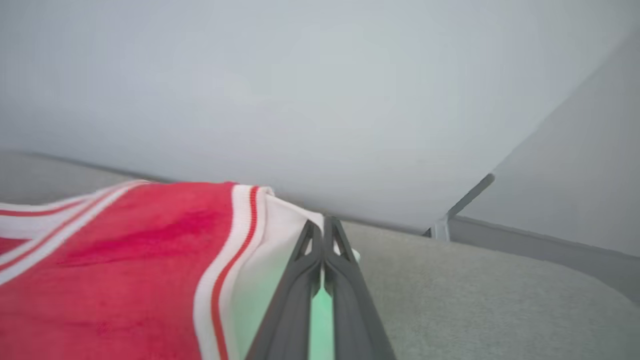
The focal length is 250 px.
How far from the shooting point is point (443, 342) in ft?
0.646

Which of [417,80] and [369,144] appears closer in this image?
[417,80]

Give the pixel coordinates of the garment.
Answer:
(125, 280)

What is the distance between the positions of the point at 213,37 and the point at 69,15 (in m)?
0.165

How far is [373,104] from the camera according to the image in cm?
29.8

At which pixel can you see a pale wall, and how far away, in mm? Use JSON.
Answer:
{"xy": [300, 99], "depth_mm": 306}

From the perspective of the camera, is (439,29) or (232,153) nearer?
(439,29)

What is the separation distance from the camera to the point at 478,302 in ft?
0.731

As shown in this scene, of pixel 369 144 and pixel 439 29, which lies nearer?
pixel 439 29

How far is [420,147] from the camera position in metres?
0.341

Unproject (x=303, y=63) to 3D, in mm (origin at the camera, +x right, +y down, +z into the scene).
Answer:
(-16, -125, 269)

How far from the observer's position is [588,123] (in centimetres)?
29.2

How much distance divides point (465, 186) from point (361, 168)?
0.170 m

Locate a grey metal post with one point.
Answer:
(439, 227)

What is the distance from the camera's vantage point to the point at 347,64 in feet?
0.865

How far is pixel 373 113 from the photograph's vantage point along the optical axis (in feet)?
1.010

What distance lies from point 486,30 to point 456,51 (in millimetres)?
28

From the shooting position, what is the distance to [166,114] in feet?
1.164

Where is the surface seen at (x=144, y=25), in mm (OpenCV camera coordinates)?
(-185, -163, 256)

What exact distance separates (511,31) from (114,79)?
45.4 centimetres
